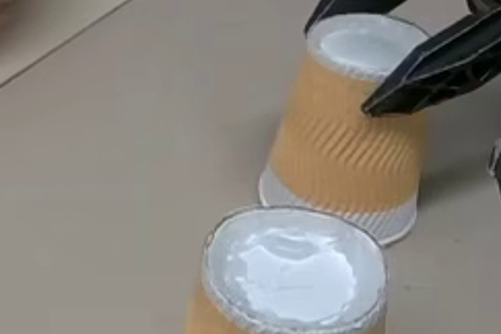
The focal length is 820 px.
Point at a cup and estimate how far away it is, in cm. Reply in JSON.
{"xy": [343, 163], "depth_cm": 32.9}
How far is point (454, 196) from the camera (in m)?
0.367
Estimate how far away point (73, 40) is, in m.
0.479
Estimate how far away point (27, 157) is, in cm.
38.8
